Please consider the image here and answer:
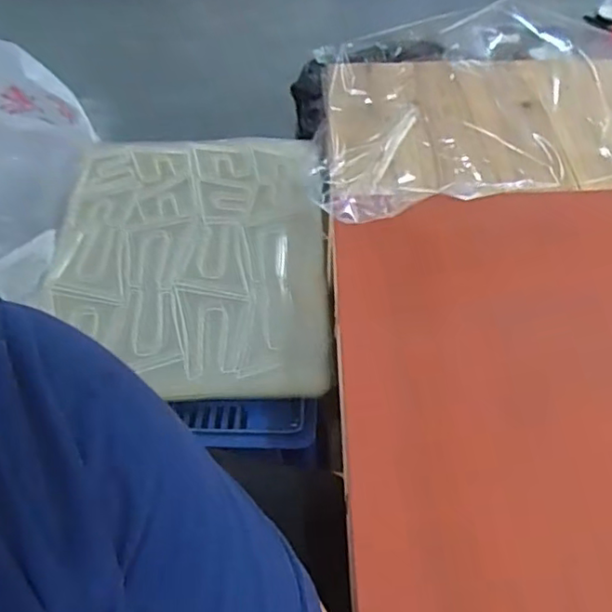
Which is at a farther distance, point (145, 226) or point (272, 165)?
point (272, 165)

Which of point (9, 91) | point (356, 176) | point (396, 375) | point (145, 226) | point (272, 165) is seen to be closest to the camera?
point (396, 375)

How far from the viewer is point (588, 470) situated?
0.505m

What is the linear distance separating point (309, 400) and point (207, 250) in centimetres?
32.2

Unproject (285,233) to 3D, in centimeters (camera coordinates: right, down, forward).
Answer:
(-3.6, -12.3, 103.7)

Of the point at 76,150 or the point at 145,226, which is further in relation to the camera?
the point at 76,150

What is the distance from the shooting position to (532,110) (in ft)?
2.935

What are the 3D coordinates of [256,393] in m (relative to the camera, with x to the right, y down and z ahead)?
(-0.070, 0.124, 0.860)

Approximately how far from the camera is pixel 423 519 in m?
0.535

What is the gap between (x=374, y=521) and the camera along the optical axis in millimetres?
549

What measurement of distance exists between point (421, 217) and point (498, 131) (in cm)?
26.8

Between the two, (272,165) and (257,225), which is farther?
(272,165)

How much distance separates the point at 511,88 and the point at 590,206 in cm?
29.8

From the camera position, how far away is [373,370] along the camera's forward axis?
59.9 centimetres

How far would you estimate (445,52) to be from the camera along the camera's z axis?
0.965 m

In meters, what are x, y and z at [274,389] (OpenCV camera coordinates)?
(-0.044, 0.118, 0.859)

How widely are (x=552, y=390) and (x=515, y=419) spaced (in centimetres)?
4.0

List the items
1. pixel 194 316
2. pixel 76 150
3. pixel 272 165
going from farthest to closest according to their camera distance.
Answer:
1. pixel 76 150
2. pixel 272 165
3. pixel 194 316

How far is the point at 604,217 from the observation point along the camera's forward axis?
69.3 centimetres

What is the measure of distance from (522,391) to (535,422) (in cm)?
2.9

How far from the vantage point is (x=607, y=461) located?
506 mm

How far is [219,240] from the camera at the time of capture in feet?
3.384

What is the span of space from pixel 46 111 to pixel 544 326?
140.5cm
